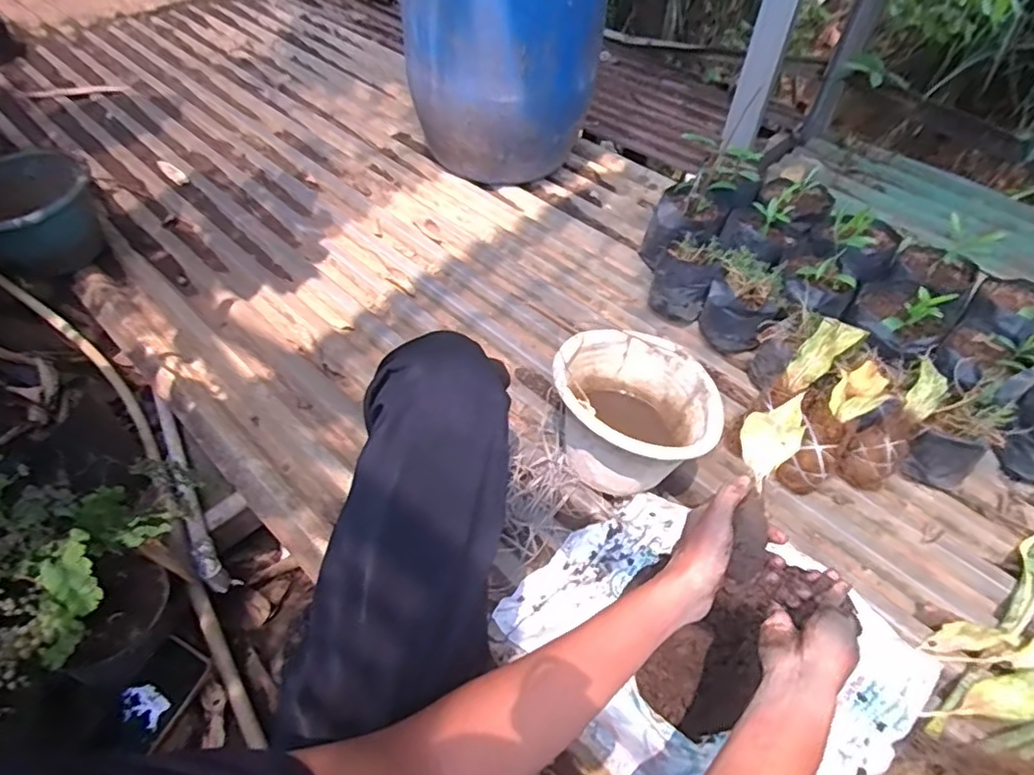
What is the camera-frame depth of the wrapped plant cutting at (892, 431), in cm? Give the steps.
Edges: (943, 375), (849, 482)
Physical size across the view ≈ 22.8 cm
Size in pixels = √((943 − 849)² + (482 − 375)²) = 142 px
Focal length ≈ 610 px
Distance from the camera = focal length × physical size ÷ size in pixels = 610 × 22.8 ÷ 142 = 97.9 cm
